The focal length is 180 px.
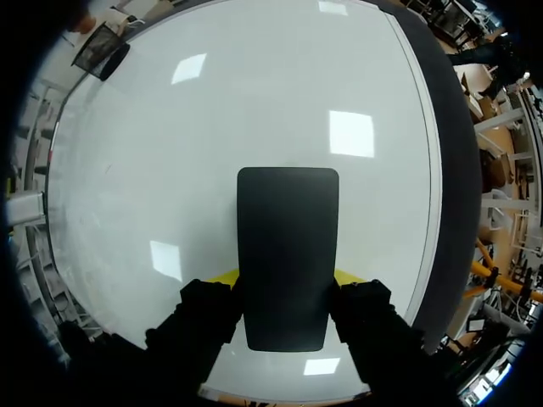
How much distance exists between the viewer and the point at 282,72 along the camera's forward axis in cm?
11.6

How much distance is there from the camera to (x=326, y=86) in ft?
0.38

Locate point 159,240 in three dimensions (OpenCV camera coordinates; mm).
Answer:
(-106, 32, 127)

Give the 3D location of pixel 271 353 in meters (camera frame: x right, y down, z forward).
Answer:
(-0.010, 0.142, 0.126)

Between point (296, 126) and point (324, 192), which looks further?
point (296, 126)

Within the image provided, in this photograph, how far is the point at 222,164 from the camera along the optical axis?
121 mm

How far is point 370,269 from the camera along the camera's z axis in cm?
11.8

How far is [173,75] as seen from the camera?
121 mm

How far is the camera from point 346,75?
0.373 ft

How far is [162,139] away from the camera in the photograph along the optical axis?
124mm

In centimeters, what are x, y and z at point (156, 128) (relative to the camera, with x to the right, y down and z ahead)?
(-11.5, -6.9, 12.4)

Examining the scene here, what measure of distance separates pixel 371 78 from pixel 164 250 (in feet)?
0.77

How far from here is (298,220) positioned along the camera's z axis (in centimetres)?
8.2

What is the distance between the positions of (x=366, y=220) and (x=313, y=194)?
6.0 cm

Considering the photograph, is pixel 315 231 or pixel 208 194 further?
pixel 208 194

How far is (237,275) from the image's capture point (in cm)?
9.2

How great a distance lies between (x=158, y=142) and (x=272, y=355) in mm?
225

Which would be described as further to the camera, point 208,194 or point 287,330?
point 208,194

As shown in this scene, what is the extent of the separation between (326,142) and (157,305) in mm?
222

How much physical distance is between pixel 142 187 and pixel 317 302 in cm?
16.7
